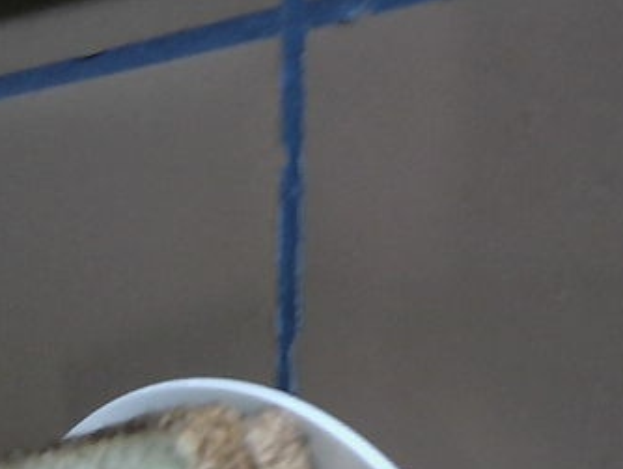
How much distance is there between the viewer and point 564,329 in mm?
223

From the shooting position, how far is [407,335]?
0.25 metres

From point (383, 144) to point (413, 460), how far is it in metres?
0.09

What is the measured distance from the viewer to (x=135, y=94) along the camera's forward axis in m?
0.33

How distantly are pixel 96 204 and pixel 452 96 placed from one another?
0.15m

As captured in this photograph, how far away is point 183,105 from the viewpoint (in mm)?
311

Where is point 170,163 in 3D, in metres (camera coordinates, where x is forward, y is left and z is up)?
(0.313, 0.050, 0.025)

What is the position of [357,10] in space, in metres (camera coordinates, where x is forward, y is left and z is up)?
(0.271, -0.014, 0.070)

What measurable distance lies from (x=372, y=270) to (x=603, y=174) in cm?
7.5

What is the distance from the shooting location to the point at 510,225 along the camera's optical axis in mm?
234

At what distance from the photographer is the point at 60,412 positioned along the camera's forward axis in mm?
338

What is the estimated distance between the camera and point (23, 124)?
363 mm

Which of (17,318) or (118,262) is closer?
(118,262)

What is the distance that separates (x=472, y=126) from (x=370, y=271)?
0.05 m

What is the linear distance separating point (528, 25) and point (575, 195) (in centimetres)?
5.0

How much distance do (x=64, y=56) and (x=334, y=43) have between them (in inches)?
5.13

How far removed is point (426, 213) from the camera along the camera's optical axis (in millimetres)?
250

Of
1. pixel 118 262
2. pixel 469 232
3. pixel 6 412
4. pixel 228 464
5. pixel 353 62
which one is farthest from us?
pixel 6 412

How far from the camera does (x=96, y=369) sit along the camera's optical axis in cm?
32.7

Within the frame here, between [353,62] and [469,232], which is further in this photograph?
[353,62]

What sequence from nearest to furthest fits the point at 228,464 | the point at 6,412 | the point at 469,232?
the point at 228,464, the point at 469,232, the point at 6,412

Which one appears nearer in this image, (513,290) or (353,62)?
(513,290)

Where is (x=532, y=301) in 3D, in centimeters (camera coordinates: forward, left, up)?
(22.9, -6.0, -1.8)
